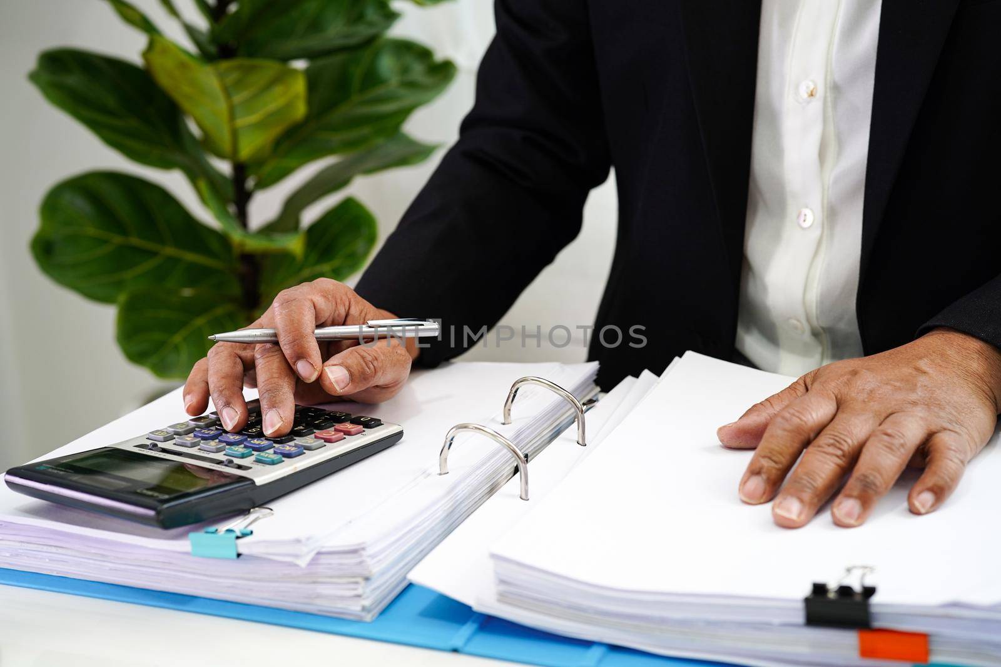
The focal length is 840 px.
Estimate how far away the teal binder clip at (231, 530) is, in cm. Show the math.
Edges: (189, 545), (273, 513)
Physical size: about 5.1 cm
Size in pixels = sqrt((273 - 189)^2 + (545 - 513)^2) = 90 px
Distance from the camera = focal length * physical size / size in pixels = 840 * 5.1 / 90 = 47.6 cm
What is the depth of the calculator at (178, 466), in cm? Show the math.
Edges: (6, 483), (401, 428)
Physical size: about 25.9 cm
Size in pixels = sqrt((401 - 6)^2 + (483 - 428)^2) = 399 px
Distance from the camera = focal length * physical size / size in pixels = 840 * 25.9 / 399 = 54.5 cm
